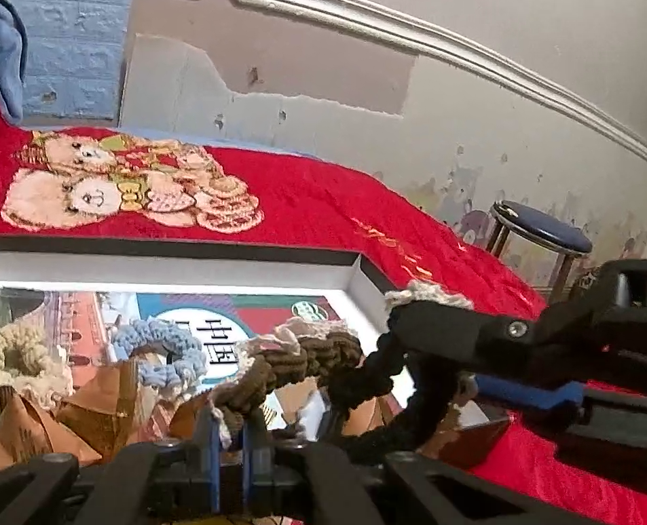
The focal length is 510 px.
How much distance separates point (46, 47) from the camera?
0.815m

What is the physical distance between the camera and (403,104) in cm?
129.0

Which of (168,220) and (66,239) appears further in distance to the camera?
(168,220)

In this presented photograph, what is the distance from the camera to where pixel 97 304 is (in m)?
0.326

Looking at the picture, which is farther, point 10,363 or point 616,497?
point 616,497

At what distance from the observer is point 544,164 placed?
5.570 ft

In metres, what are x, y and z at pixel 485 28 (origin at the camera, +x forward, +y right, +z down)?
(1.313, 0.494, -0.677)

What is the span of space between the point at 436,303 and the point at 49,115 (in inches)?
38.11

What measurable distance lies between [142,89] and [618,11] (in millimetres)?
1804

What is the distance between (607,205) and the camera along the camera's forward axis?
2080mm

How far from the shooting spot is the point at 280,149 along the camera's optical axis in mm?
1173

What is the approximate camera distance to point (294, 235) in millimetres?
555

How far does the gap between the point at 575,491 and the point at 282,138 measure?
101.2 centimetres

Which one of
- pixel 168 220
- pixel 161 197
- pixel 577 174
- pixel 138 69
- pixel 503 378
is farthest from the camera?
pixel 577 174

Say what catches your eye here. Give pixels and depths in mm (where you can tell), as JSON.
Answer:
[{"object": "brown crocheted scrunchie", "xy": [289, 369], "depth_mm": 142}, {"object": "cream scrunchie", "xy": [11, 365]}, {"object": "blue scrunchie", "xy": [161, 342], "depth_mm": 302}, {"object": "shallow black box", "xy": [168, 246], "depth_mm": 377}]

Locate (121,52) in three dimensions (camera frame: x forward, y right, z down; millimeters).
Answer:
(896, -387, -431)

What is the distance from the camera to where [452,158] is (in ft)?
4.793

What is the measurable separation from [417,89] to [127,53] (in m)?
0.750
